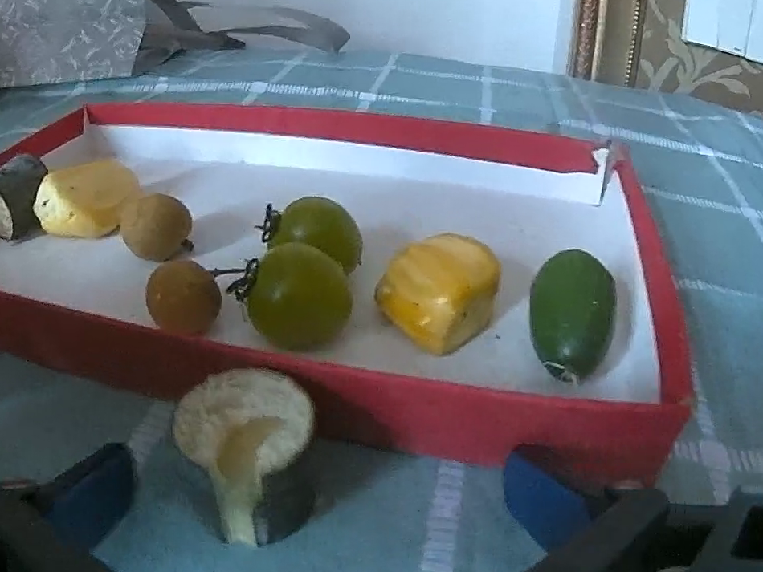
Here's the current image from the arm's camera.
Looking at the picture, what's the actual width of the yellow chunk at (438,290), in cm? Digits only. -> 4.4
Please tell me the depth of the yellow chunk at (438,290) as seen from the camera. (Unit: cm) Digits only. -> 19.9
